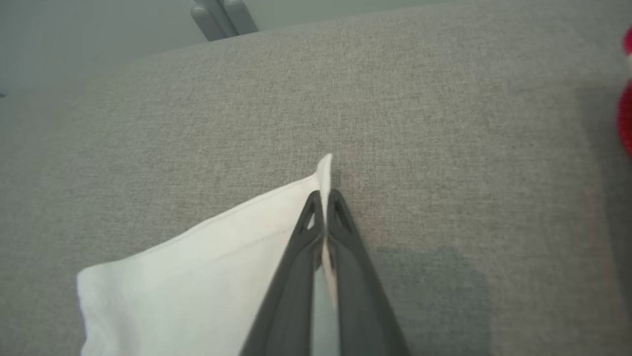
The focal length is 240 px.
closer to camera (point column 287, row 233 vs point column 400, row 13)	point column 287, row 233
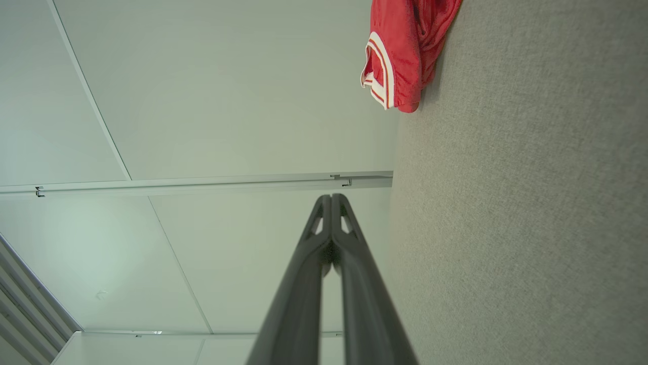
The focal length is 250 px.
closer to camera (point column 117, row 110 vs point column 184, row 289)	point column 117, row 110
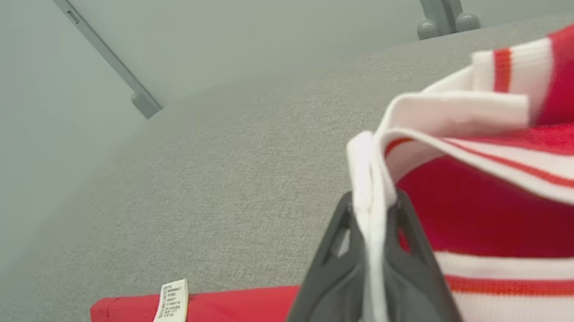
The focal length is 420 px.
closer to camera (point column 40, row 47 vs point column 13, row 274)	point column 13, row 274
